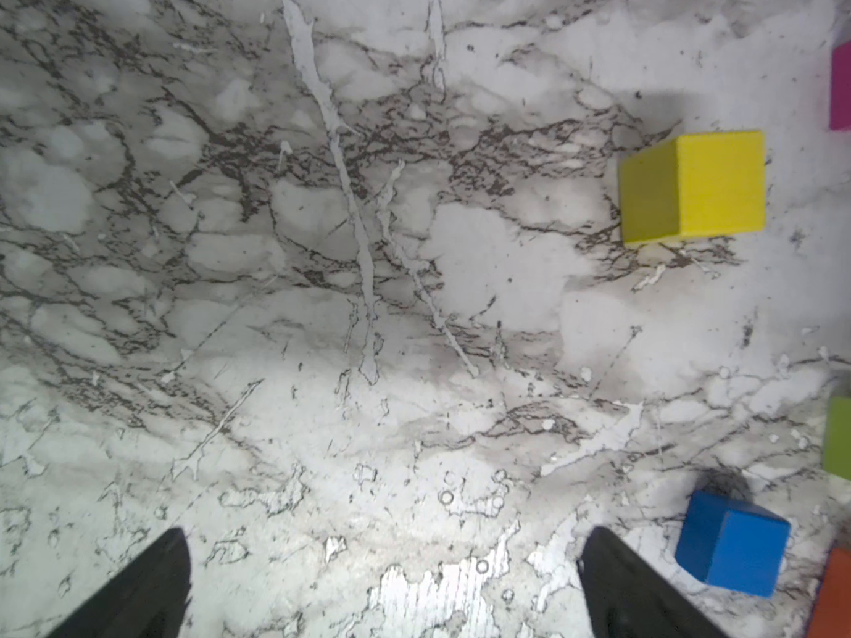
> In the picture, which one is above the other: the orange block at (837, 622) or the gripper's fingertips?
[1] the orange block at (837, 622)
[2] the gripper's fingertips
2
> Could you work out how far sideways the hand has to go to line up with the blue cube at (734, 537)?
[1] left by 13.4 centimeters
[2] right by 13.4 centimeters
2
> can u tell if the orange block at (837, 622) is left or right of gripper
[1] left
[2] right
2
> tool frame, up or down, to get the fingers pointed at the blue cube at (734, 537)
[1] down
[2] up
1
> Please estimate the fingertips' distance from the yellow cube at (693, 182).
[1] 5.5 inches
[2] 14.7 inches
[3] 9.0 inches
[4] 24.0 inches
1
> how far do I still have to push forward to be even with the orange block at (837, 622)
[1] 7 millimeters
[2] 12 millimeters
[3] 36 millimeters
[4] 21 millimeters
3
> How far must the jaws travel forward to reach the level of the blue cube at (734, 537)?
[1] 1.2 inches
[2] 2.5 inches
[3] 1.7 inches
3
